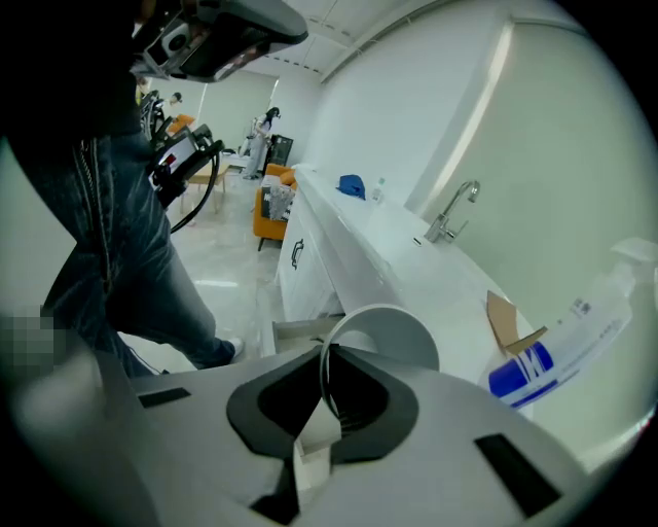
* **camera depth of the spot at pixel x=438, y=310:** 20.5 cm
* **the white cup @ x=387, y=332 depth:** 12.6 cm
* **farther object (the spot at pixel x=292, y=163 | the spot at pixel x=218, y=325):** the spot at pixel x=292, y=163
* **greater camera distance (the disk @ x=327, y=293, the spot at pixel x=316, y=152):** disk not visible
